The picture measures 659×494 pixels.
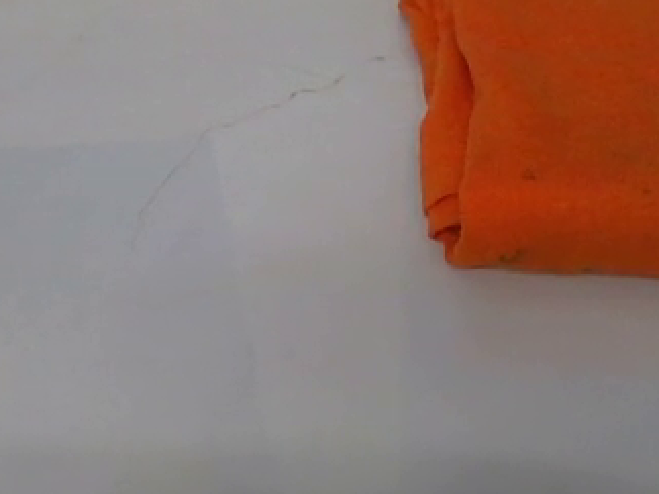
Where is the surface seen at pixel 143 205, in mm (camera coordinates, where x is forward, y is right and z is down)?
(269, -63, -14)

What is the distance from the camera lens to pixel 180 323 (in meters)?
0.23

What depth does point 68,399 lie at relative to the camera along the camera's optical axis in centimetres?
21.1

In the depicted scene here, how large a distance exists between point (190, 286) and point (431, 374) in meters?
0.08

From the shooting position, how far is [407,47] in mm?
328

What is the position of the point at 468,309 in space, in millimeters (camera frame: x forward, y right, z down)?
(229, 38, 18)

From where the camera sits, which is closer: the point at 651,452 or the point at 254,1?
the point at 651,452

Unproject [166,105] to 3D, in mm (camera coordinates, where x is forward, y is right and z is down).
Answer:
(311, -63, -55)

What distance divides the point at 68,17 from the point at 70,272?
172mm

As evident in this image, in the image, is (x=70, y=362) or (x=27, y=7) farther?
(x=27, y=7)

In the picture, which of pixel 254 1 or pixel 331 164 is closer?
pixel 331 164

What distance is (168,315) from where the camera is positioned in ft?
0.76

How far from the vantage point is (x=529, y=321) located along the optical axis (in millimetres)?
225

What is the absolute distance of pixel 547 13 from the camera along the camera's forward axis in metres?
0.28

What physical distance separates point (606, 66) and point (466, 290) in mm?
82

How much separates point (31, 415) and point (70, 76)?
0.17m

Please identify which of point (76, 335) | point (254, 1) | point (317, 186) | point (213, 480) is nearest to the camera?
point (213, 480)

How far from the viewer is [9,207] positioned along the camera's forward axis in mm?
272

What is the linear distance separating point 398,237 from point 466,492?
3.44 inches

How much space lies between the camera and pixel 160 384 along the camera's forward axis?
214 mm

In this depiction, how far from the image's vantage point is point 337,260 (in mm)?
245

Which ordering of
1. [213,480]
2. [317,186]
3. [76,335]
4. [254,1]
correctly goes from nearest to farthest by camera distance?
1. [213,480]
2. [76,335]
3. [317,186]
4. [254,1]
